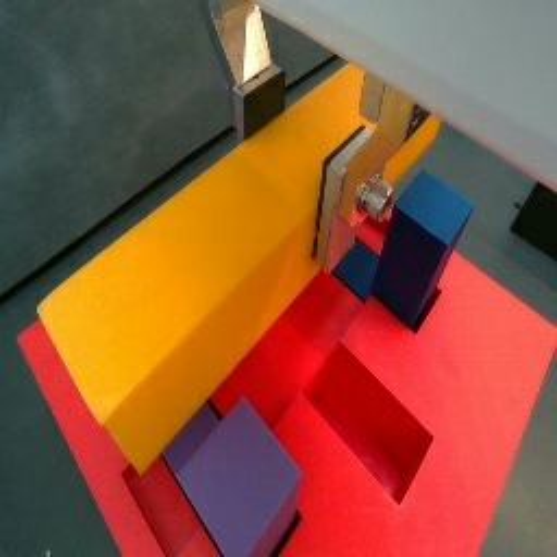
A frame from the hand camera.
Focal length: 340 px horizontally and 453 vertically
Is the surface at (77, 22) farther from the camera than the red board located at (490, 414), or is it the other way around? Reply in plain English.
Out of the surface at (77, 22) and the red board located at (490, 414), the one further from the camera is the surface at (77, 22).
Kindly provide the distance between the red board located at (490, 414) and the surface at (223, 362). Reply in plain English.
The estimated distance from the surface at (223, 362) to the red board located at (490, 414) is 15.0 centimetres.
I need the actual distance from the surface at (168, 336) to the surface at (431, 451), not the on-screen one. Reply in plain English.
The distance from the surface at (168, 336) to the surface at (431, 451) is 14.3 centimetres.
